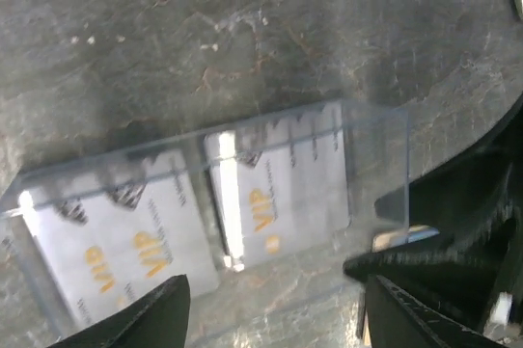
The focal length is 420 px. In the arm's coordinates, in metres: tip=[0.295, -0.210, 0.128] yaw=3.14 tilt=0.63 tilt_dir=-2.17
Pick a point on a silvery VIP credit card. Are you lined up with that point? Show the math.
Silvery VIP credit card: at (118, 251)
Where the gripper would land, going straight down: (204, 198)
Error right in the picture ≈ -0.051 m
Error up in the picture ≈ -0.018 m
Picture right, in the arm's axes = (cos(yaw), sin(yaw)) = (cos(3.14), sin(3.14)) = (-1.000, 0.002)
Picture up, in the arm's axes = (-sin(yaw), cos(yaw)) = (-0.002, -1.000)
Move = error right × picture right + error up × picture up = -0.051 × (-1.000, 0.002) + (-0.018) × (-0.002, -1.000) = (0.051, 0.018) m
New position = tip + move = (0.295, -0.210) + (0.051, 0.018) = (0.346, -0.192) m
Distance to move = √(0.051² + 0.018²) = 0.054 m
Lined up (within 0.02 m)? 0.054 ≥ 0.02, so no
